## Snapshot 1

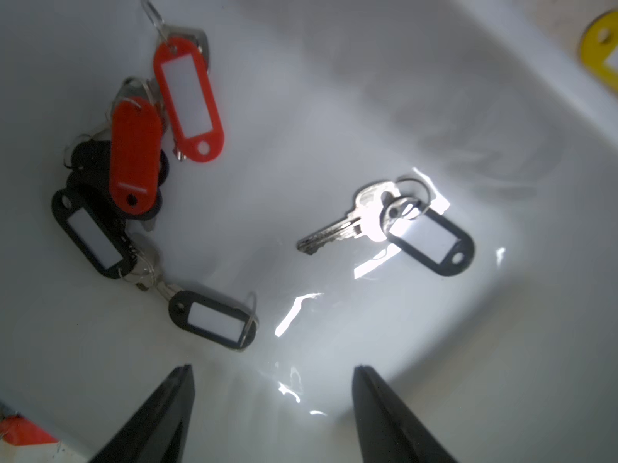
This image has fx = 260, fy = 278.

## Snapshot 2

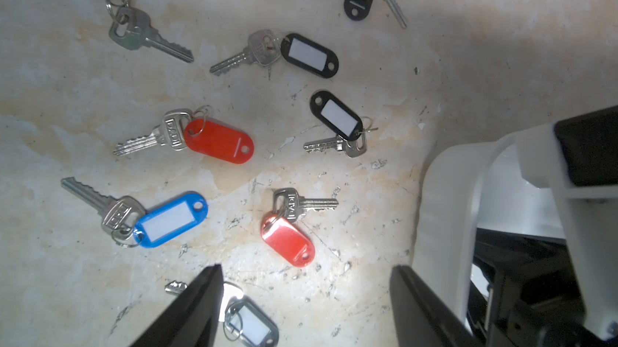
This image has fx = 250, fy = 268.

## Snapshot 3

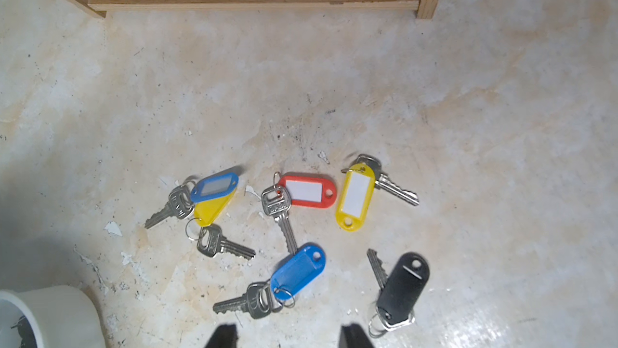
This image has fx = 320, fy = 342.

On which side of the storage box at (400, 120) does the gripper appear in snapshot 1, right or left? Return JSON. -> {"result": "left"}
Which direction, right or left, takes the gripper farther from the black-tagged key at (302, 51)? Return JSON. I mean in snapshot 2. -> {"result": "right"}
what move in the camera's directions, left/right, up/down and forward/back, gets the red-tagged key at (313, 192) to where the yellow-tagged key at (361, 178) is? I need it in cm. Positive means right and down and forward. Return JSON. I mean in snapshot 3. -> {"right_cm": 3.5, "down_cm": -1.1, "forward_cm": -1.1}
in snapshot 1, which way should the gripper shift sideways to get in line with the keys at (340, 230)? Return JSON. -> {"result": "right"}
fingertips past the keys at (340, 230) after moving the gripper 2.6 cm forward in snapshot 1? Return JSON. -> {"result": false}
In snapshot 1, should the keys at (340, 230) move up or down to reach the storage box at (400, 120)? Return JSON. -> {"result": "up"}
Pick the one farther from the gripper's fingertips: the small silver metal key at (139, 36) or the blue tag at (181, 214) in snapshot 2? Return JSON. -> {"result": "small silver metal key"}
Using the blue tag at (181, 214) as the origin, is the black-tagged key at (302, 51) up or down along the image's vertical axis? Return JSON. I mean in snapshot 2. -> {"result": "up"}
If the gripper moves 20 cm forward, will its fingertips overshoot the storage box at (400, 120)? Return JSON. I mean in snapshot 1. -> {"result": true}
